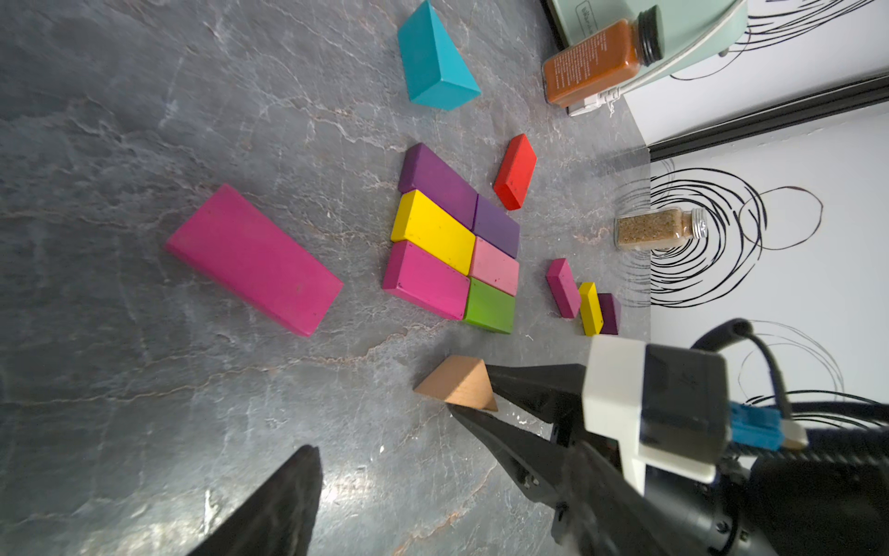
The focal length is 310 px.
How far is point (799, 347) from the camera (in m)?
0.572
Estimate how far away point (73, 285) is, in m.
0.099
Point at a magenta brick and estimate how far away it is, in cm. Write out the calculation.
Pixel: (560, 276)
Edge pixels: (553, 261), (575, 317)
Apparent size = √((575 − 553)² + (317 − 261)²) = 60 px
Real size ≈ 6.6 cm
Depth = focal length × real size / apparent size = 310 × 6.6 / 60 = 34.1 cm
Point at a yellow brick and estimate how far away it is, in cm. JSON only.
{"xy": [427, 226], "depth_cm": 19.2}
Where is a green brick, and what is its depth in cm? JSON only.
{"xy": [489, 306], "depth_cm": 23.4}
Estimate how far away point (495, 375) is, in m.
0.215
